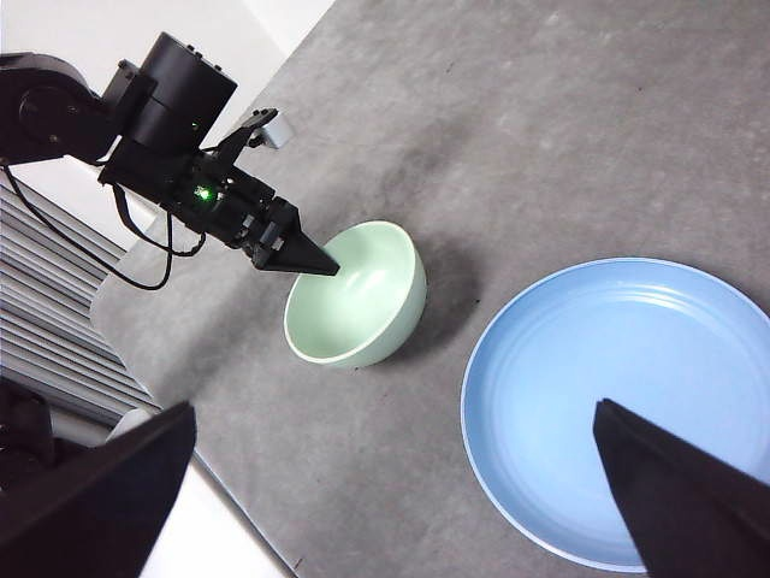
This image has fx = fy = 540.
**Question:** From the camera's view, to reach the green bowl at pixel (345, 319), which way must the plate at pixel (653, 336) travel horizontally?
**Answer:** left

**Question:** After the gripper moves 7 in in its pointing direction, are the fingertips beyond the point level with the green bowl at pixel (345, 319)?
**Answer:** no

